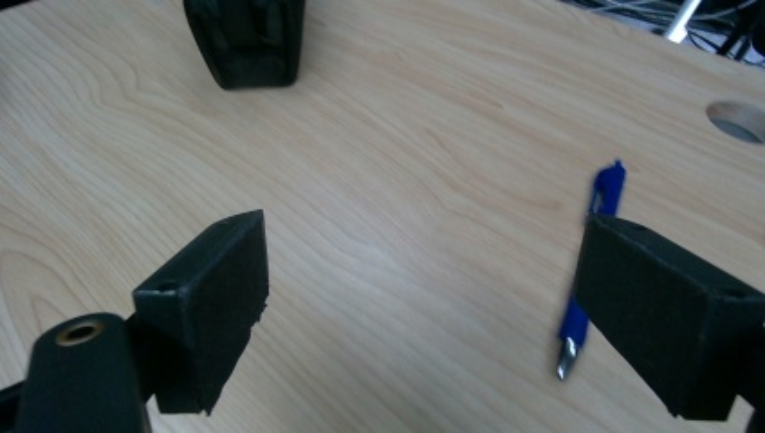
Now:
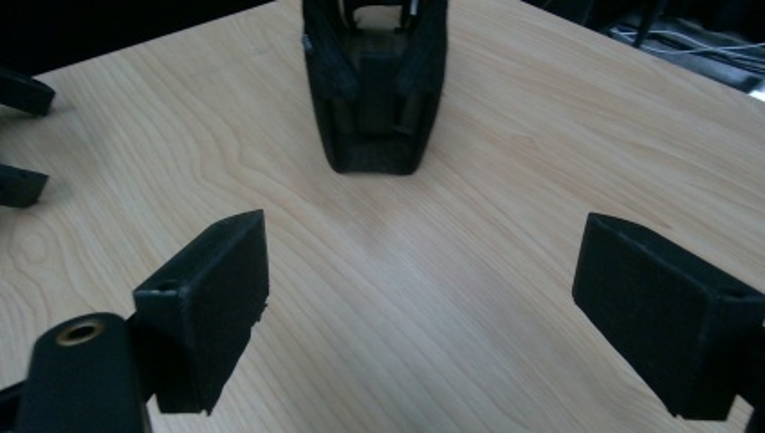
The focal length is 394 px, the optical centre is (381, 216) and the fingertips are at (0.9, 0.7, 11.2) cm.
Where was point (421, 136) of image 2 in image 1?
[290, 48]
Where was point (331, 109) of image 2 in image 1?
[201, 23]
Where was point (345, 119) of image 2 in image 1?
[217, 34]
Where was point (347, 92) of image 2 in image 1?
[212, 8]
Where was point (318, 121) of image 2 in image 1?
[197, 42]
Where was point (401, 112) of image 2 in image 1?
[265, 24]
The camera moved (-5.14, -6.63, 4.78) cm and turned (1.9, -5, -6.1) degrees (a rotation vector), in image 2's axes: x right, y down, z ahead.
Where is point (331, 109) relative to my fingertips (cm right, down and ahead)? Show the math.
Same point in image 1: (201, 23)
Lens distortion: small
Corrected for the turn = (201, 23) rotated by (-1.9, 5, 6.1) degrees = (263, 30)
Parallax in y = 30 - 109 = -79 px
Pixels from centre = 30 - 216 = -186 px
Depth = (focal length × move down - pixels from centre × move ahead) / parallax = (394 × (-6.63) - (-186) × 4.78) / (-79) = (-2612.22 - (-889.08)) / (-79) = -1723.14 / (-79) = 21.8 cm
Right of the camera = (x - centre x) × depth / focal length = (331 - 381) × 21.8 / 394 = -2.8 cm
Down from the camera = (y - centre y) × depth / focal length = (109 - 216) × 21.8 / 394 = -5.9 cm
Offset = (right, down, depth) - fingertips = (-2.8, -5.9, 21.8) - (0.9, 0.7, 11.2) = (-3.7, -6.6, 10.6) cm
Between the fingers? no
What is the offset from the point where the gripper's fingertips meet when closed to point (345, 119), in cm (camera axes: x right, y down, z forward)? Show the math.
Same point in image 1: (217, 34)
Lens distortion: small
Corrected for the turn = (217, 34) rotated by (-1.9, 5, 6.1) degrees = (276, 41)
Parallax in y = 41 - 119 = -78 px
Pixels from centre = 41 - 216 = -175 px
Depth = (focal length × move down - pixels from centre × move ahead) / parallax = (394 × (-6.63) - (-175) × 4.78) / (-78) = (-2612.22 - (-836.5)) / (-78) = -1775.72 / (-78) = 22.8 cm
Right of the camera = (x - centre x) × depth / focal length = (345 - 381) × 22.8 / 394 = -2.1 cm
Down from the camera = (y - centre y) × depth / focal length = (119 - 216) × 22.8 / 394 = -5.6 cm
Offset = (right, down, depth) - fingertips = (-2.1, -5.6, 22.8) - (0.9, 0.7, 11.2) = (-3.0, -6.3, 11.6) cm
Between the fingers? no
